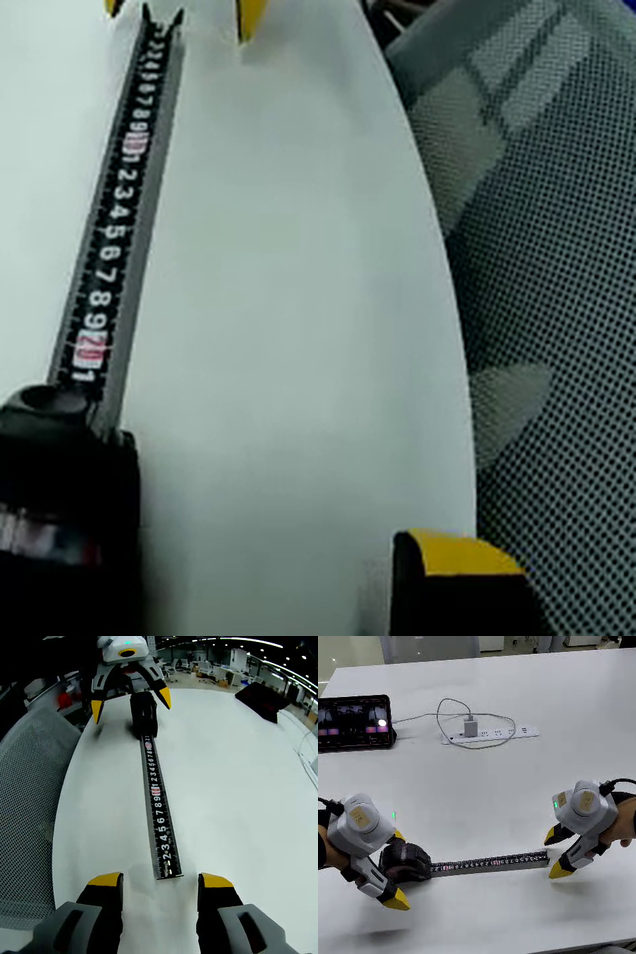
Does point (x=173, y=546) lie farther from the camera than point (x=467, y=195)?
No
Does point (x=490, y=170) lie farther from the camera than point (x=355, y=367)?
Yes
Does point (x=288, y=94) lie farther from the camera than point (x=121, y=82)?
Yes
